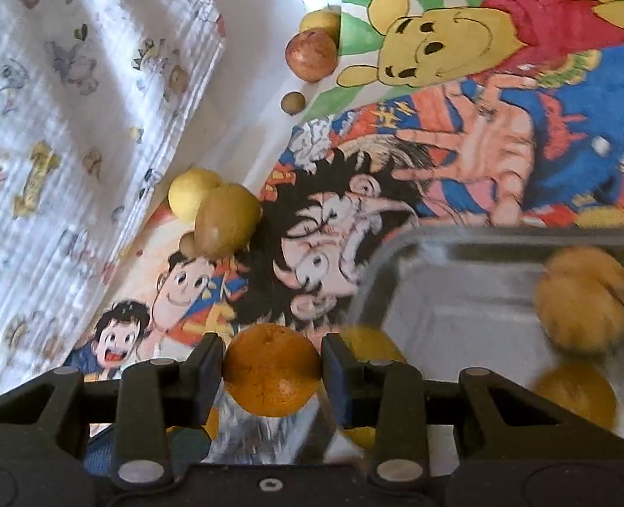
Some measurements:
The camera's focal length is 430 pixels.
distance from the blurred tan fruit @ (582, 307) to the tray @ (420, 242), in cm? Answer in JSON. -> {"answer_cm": 13.0}
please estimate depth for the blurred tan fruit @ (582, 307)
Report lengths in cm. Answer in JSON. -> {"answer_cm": 17.1}
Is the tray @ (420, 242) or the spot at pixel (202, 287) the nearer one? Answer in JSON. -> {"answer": "tray @ (420, 242)"}
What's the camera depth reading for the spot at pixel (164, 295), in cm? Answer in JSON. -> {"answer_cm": 41.8}
